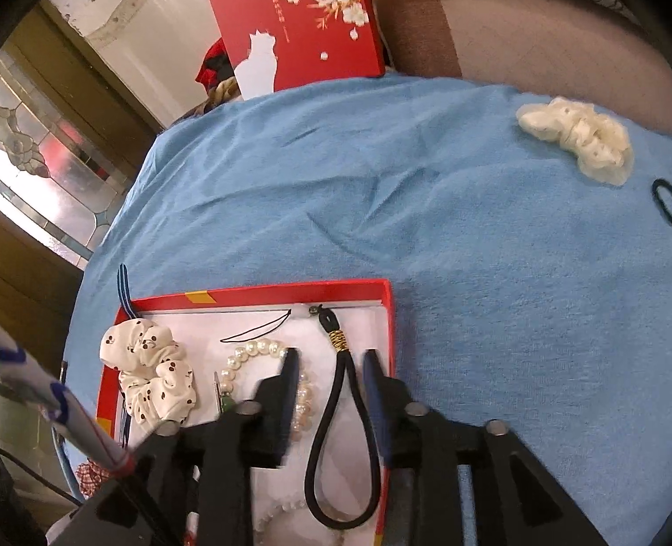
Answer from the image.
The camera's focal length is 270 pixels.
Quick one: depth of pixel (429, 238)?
17.0 centimetres.
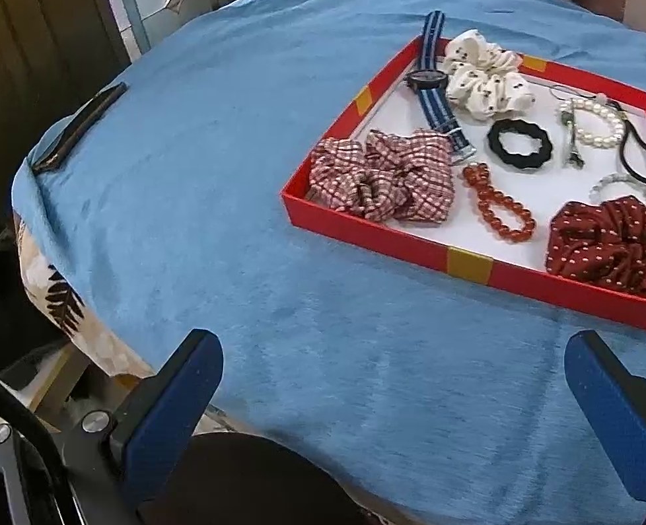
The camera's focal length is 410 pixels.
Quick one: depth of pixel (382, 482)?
18.7 centimetres.
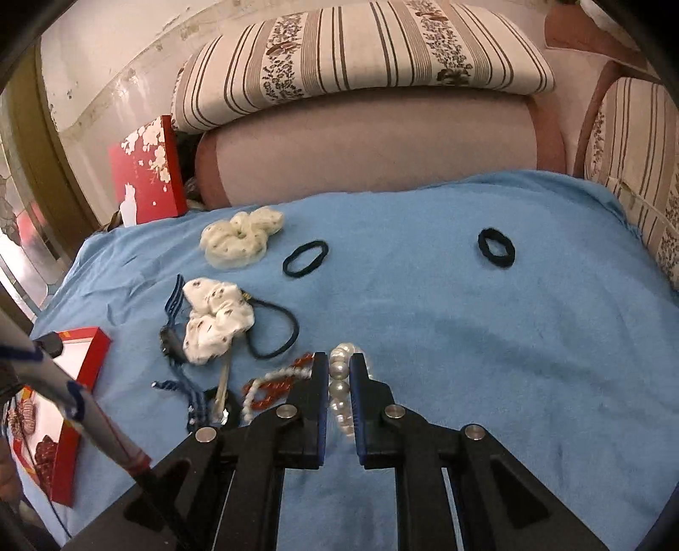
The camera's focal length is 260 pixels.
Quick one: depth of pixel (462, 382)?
16.5 centimetres.
